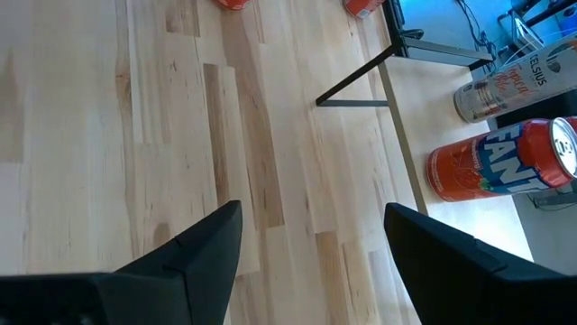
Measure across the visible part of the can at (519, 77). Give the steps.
Physical size ≈ 5.4 cm
Edges: (512, 62), (531, 103)
Apparent size = √((531 - 512)² + (103 - 62)²) = 45 px
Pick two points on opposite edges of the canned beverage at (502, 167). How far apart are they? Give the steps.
Physical size ≈ 6.2 cm
Edges: (498, 130), (506, 194)
Apparent size = √((506 - 498)² + (194 - 130)²) = 64 px
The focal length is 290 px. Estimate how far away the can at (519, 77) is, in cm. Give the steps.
Distance from the camera = focal length × physical size / apparent size = 290 × 5.4 / 45 = 34.8 cm
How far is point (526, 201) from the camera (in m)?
2.449
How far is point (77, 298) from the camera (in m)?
0.035
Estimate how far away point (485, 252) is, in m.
0.067
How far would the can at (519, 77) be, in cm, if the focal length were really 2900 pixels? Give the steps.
Distance from the camera = focal length × physical size / apparent size = 2900 × 5.4 / 45 = 348.0 cm
